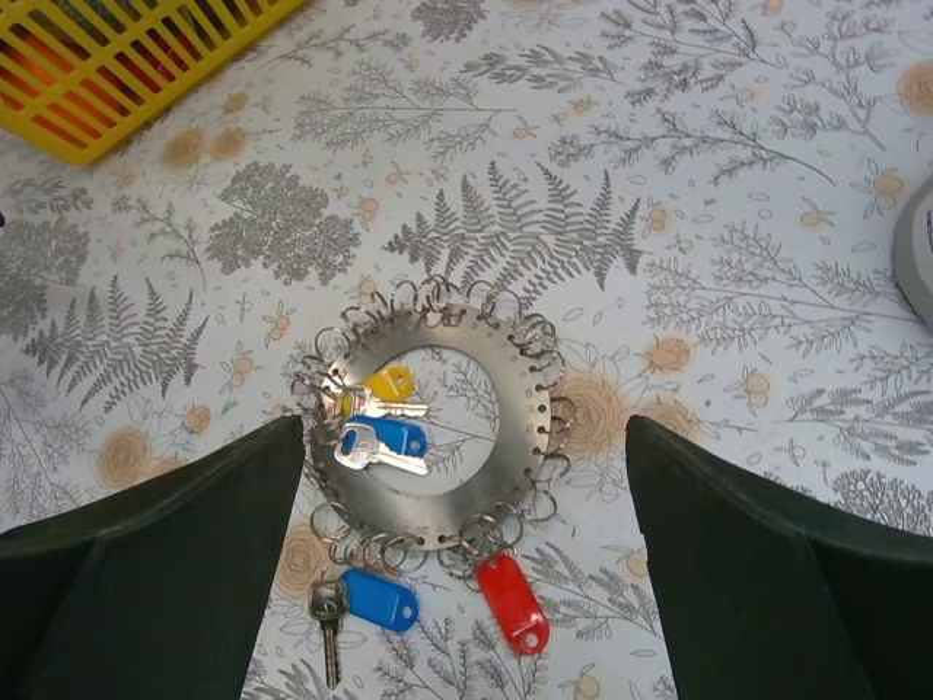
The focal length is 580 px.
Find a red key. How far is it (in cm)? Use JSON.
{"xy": [503, 584], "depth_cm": 28.0}
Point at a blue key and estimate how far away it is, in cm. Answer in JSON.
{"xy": [381, 601], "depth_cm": 29.0}
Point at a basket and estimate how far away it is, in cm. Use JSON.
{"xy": [92, 69], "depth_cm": 39.6}
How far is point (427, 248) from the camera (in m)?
0.358
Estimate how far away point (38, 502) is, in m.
0.372
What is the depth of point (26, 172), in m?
0.482
